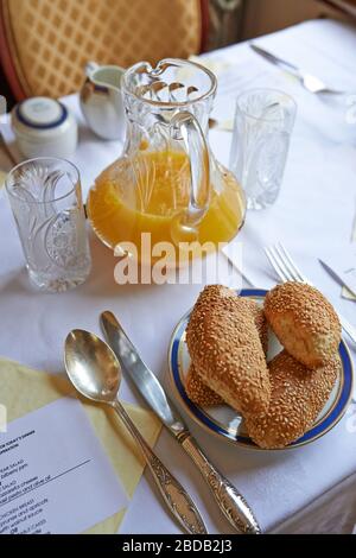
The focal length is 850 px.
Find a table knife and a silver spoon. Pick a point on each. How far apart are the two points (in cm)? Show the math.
Table knife: at (177, 427), depth ~ 64.2 cm
Silver spoon: at (105, 388), depth ~ 66.7 cm
Gap in the image plane ~ 6.3 cm
Depth gap = 66.7 - 64.2 = 2.5 cm
Total distance = sqrt(gap in the image plane**2 + depth gap**2) = sqrt(6.3**2 + 2.5**2) = 6.8 cm
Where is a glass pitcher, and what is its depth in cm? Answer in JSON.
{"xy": [166, 167], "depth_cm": 75.4}
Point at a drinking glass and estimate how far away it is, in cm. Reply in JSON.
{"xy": [50, 222], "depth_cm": 72.0}
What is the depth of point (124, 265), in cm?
77.5
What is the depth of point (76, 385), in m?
0.667
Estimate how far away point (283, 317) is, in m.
0.648
